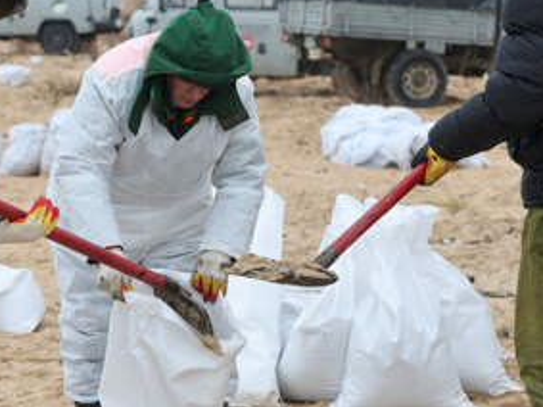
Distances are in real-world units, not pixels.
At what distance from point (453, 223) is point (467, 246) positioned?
2.14 feet

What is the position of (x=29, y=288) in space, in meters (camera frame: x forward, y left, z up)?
(5.74, 1.09, -0.38)

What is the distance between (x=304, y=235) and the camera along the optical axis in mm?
7621

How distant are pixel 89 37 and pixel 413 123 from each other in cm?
1096

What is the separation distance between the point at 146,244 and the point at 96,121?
420 mm

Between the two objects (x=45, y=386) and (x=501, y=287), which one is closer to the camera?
(x=45, y=386)

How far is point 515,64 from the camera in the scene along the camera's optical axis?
304 centimetres

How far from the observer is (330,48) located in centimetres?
1523

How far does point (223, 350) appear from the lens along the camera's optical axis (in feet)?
10.8

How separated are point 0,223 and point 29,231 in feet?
0.52

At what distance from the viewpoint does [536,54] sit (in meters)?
3.02

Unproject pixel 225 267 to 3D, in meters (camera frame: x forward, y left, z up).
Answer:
(3.27, 0.12, -0.17)

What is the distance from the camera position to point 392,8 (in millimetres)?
14997

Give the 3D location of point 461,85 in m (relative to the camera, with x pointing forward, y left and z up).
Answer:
(18.50, -2.77, 1.72)

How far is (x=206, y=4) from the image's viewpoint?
3223 millimetres

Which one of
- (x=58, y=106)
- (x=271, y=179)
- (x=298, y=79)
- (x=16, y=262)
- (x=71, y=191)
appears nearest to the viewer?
(x=71, y=191)

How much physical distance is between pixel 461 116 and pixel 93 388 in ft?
4.09

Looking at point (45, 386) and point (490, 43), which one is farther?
point (490, 43)

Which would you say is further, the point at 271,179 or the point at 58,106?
the point at 58,106

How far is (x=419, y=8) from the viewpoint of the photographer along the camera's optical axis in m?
15.1

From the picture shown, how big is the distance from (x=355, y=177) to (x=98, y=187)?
6.93 m

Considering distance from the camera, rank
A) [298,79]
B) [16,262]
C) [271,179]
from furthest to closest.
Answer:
[298,79] → [271,179] → [16,262]

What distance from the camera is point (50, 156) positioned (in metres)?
10.2
